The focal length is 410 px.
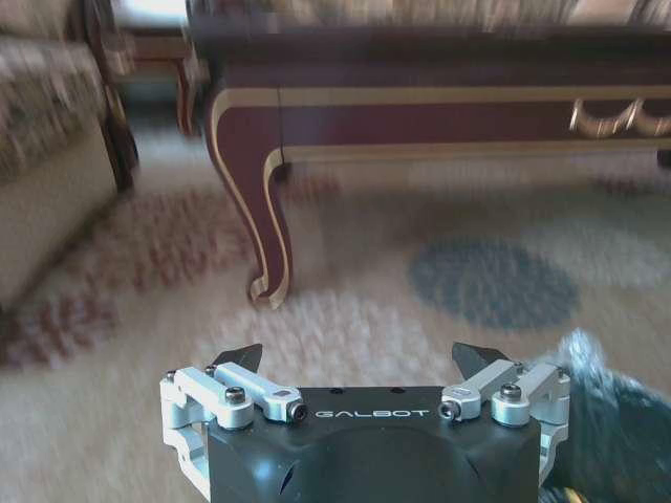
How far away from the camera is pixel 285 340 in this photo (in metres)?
0.76

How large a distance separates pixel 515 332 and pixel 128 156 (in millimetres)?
1243

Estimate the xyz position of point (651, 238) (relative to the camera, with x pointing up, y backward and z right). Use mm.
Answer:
(52, -1103, 846)

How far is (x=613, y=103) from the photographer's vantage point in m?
0.70

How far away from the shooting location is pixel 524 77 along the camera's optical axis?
2.166 ft

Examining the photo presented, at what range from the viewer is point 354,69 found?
0.63 metres

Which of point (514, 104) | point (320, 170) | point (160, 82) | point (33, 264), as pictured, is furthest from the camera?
point (160, 82)

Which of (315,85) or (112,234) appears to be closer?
(315,85)

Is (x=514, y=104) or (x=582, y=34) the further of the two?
(x=514, y=104)

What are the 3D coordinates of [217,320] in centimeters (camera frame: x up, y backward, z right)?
(-12.1, -80.1, -23.2)

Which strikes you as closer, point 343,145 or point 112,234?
point 343,145

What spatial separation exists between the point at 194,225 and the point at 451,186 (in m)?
0.86

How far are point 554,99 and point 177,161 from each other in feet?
4.52

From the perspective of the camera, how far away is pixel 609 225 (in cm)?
117.2

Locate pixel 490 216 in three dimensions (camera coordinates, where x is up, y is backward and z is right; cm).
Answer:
(12.2, -121.7, 45.1)

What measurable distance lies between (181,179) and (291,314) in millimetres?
882

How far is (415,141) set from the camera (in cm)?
70.1

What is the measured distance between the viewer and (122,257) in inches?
39.31

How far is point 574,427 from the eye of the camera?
354mm

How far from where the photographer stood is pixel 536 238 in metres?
1.10

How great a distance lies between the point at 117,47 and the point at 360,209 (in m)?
0.93

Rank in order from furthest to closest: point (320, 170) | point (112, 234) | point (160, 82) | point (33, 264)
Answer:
1. point (160, 82)
2. point (320, 170)
3. point (112, 234)
4. point (33, 264)

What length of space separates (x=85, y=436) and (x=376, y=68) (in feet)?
2.24
